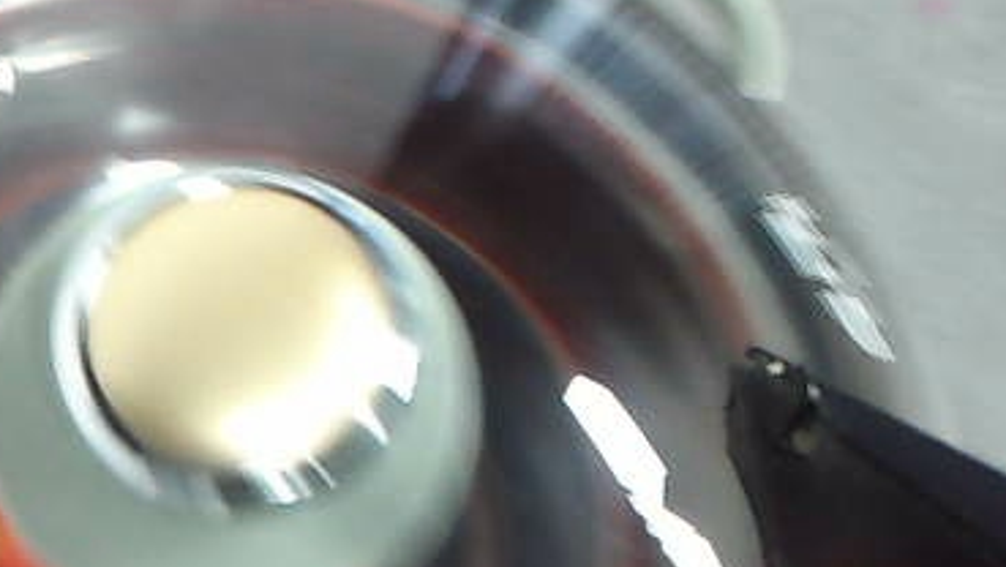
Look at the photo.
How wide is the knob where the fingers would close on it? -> 1.5 in
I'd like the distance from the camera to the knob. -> 6.3 in
